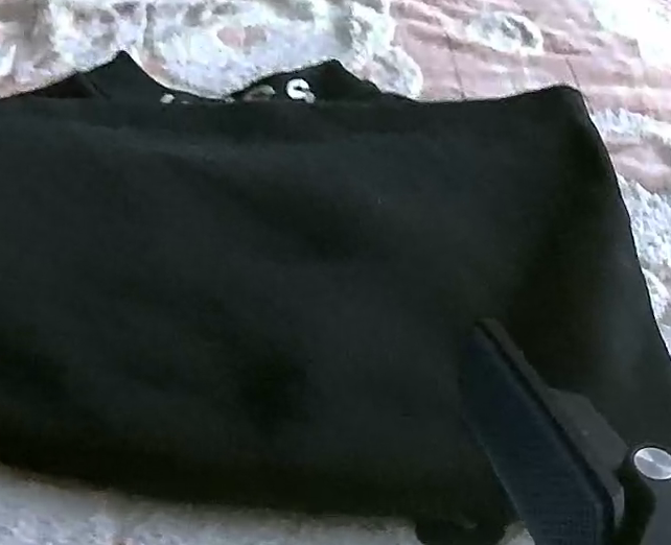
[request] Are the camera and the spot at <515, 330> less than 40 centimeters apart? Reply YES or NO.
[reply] YES
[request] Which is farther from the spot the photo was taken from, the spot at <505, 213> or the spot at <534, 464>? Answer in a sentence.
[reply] It would be the spot at <505, 213>.
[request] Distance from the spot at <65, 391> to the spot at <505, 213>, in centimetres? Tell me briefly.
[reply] Straight line: 19.9 centimeters.
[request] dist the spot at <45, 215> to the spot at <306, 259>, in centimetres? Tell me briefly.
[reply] About 12.1 centimeters apart.
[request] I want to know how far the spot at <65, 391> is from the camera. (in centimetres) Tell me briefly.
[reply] Looks like 21.5 centimeters.
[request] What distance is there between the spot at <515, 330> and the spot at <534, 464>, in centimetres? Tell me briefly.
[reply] Around 16.1 centimeters, point to point.
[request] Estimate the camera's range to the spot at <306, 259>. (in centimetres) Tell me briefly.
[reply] Around 25.7 centimeters.
